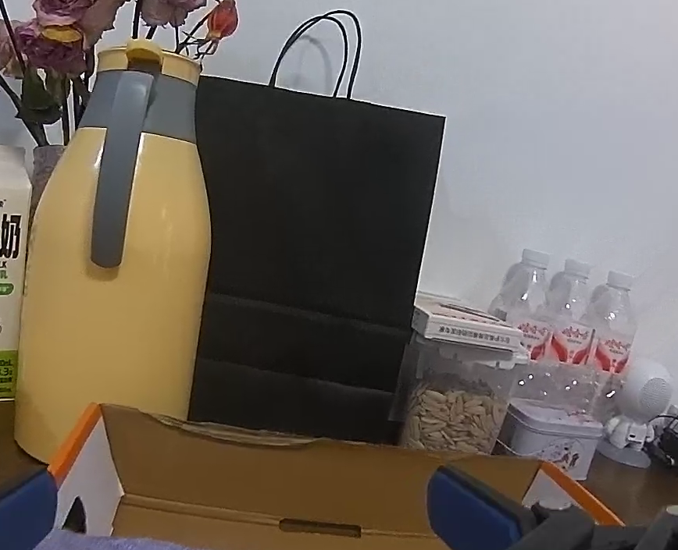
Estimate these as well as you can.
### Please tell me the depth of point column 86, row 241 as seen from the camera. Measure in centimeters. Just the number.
35.5

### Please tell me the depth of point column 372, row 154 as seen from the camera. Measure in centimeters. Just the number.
53.1

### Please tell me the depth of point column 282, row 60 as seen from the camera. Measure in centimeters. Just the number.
61.5

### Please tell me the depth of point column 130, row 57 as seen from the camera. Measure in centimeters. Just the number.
36.2

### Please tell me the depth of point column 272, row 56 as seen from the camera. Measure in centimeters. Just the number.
61.6

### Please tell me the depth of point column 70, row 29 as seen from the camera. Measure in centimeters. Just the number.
39.4

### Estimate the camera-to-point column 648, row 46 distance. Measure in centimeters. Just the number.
67.6

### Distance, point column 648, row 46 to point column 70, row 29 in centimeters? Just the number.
70.4

